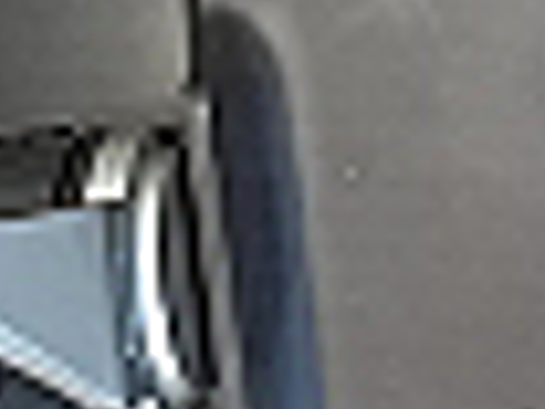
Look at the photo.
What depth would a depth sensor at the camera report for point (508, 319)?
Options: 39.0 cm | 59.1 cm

39.0 cm

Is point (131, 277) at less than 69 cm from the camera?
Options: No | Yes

Yes

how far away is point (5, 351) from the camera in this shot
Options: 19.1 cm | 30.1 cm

30.1 cm

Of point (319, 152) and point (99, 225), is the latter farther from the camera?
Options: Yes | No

No

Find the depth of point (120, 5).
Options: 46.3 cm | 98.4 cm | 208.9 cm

46.3 cm

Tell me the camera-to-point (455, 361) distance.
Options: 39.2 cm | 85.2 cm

39.2 cm

